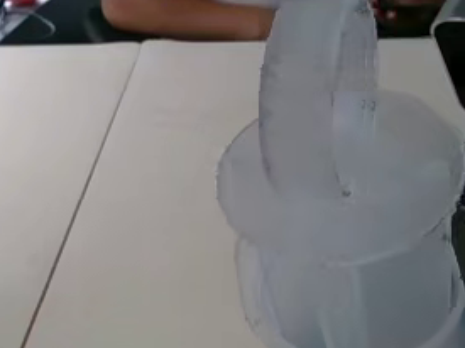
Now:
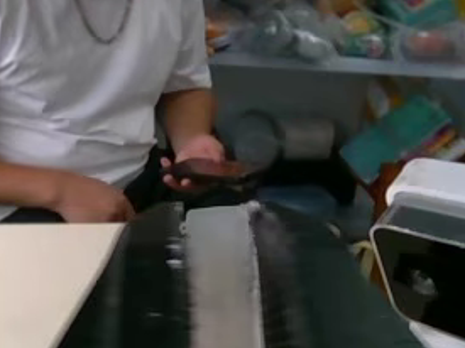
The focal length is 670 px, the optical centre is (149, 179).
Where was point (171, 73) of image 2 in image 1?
out of view
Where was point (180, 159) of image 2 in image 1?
out of view
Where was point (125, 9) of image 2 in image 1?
out of view
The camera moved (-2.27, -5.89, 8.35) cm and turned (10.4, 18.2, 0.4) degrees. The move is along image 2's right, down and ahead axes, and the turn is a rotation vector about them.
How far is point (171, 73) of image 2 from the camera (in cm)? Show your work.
In image 1: out of view, so can't triangulate
Depth: about 111.5 cm
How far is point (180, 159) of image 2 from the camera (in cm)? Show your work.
In image 1: out of view, so can't triangulate
Depth: about 101.6 cm
